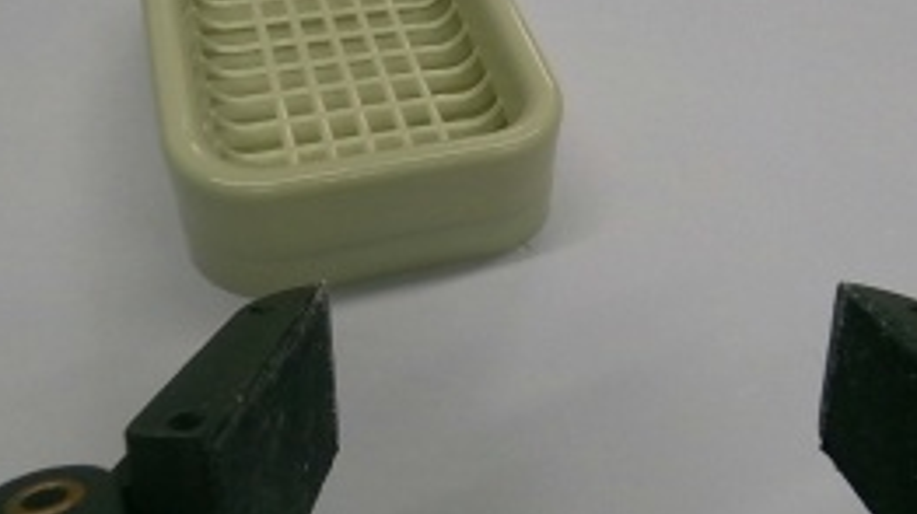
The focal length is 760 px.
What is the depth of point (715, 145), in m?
0.210
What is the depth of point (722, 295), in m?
0.179
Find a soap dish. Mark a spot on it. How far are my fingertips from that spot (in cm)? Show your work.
Where the fingertips would meet: pixel (569, 334), depth ≈ 11.2 cm
Soap dish: pixel (344, 71), depth ≈ 18.8 cm
Forward = object depth - fingertip depth = 18.8 - 11.2 = 7.6 cm
Right of the fingertips ≈ -4.8 cm
Down from the fingertips ≈ -6.1 cm
Straight-line distance = √(forward² + right² + down²) = √(7.6² + (-4.8)² + (-6.1)²) = 10.9 cm
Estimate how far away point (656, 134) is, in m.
0.210
